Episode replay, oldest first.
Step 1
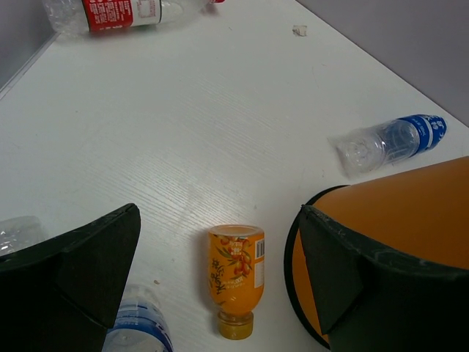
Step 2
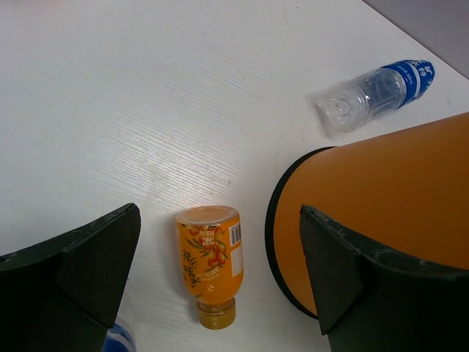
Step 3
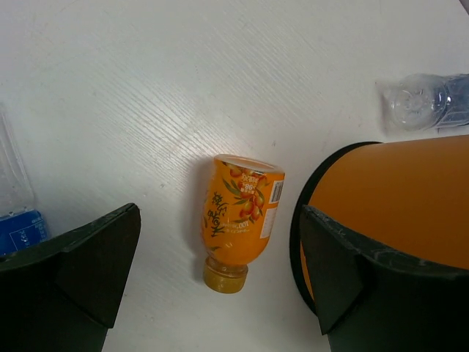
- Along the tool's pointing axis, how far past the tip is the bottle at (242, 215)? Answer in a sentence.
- Counting only the direction the gripper points, the bottle at (242, 215) is ahead of the jaw tips by 3.8 cm.
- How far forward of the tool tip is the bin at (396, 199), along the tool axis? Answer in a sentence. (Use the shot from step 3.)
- Along the gripper's pointing direction, the bin at (396, 199) lies ahead of the fingertips by 4.5 cm.
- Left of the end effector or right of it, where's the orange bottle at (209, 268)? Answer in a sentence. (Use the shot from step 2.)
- Relative to the end effector, the orange bottle at (209, 268) falls on the left.
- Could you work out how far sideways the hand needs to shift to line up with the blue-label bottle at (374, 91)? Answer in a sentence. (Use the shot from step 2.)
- Measured left/right from the fingertips, the blue-label bottle at (374, 91) sits 18.5 cm right.
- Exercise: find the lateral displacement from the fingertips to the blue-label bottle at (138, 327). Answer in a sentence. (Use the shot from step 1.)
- The sideways correction needed to align the end effector with the blue-label bottle at (138, 327) is 5.0 cm left.
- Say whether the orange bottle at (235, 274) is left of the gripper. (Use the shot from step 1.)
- no
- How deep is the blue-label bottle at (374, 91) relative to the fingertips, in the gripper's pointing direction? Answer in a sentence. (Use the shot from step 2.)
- The approach depth from the fingertips to the blue-label bottle at (374, 91) is about 23.1 cm.
